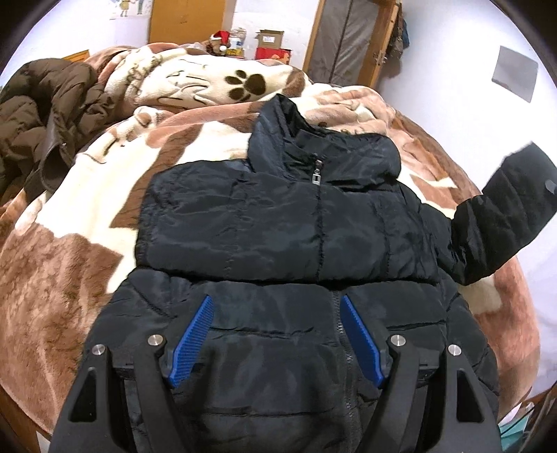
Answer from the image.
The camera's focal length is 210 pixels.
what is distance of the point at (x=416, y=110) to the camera 56.9 in.
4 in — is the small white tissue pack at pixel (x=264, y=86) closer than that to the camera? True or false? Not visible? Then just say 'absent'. absent
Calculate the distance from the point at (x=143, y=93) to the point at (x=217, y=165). 19.0 in.
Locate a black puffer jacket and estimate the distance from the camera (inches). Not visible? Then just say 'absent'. (x=279, y=227), 9.2 in
